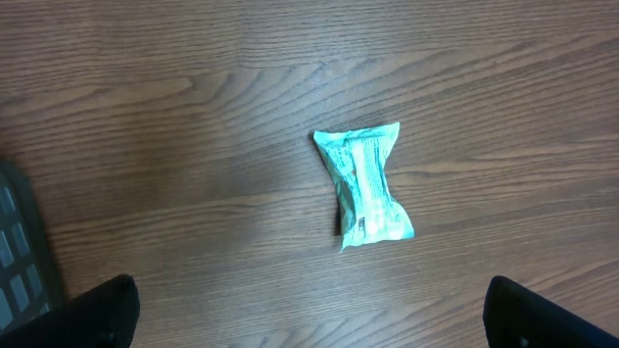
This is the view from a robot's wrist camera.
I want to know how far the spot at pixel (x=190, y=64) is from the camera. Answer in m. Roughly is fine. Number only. 0.32
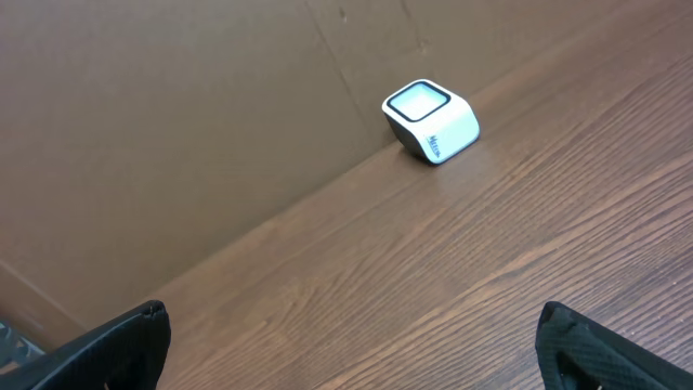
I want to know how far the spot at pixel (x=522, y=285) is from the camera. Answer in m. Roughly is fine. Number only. 0.28
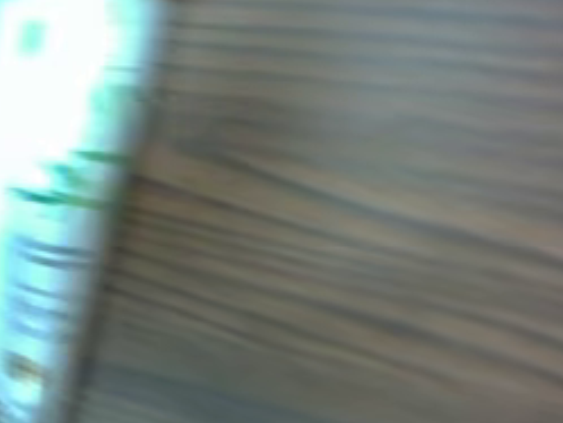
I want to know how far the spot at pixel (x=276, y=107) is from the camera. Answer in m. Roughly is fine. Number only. 0.22
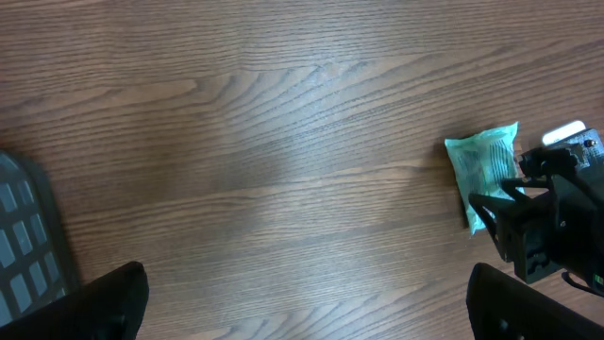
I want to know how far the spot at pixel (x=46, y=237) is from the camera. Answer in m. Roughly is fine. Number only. 0.28
